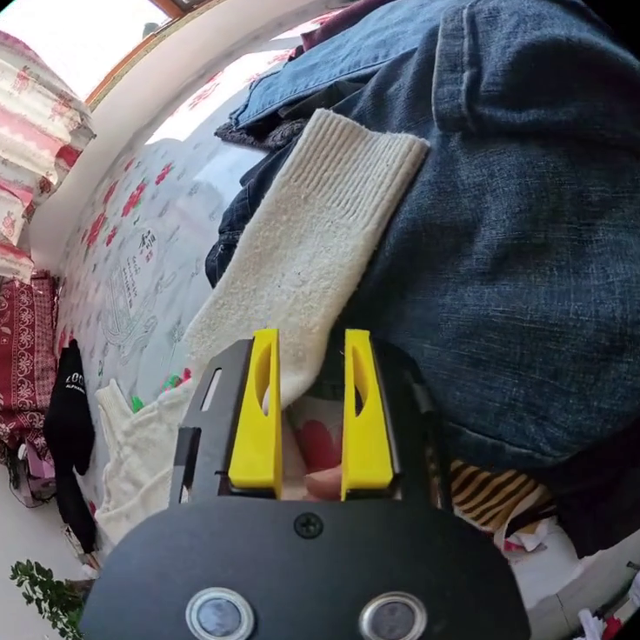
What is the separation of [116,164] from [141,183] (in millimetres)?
688

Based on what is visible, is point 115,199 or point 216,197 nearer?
point 216,197

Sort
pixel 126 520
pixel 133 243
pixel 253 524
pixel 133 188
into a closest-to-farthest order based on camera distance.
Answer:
pixel 253 524 < pixel 126 520 < pixel 133 243 < pixel 133 188

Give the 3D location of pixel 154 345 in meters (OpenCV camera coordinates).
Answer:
(-0.365, 0.052, 0.461)

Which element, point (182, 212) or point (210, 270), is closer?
point (210, 270)

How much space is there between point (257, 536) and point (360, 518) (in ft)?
0.077

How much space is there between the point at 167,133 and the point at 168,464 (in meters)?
1.280

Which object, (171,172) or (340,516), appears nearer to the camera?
(340,516)

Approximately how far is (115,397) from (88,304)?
0.541 meters

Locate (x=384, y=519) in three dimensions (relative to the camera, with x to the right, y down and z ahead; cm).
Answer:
(1.6, 4.5, 4.4)

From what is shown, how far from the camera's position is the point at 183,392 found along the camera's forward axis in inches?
14.62

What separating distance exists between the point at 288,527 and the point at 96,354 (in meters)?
0.914

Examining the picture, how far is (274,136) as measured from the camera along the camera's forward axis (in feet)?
1.263

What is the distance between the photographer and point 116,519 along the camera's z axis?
0.361m

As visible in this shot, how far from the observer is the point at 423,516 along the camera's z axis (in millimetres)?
44

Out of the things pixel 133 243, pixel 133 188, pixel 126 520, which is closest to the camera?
pixel 126 520

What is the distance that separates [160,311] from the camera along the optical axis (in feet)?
1.562

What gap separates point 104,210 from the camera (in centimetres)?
88.1

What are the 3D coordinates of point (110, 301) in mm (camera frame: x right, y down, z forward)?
(-669, -73, 610)

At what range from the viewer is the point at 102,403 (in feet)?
1.514

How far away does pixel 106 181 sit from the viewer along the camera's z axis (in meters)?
1.005

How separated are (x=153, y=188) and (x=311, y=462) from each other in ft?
3.112

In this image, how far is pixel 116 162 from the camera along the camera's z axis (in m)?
0.987
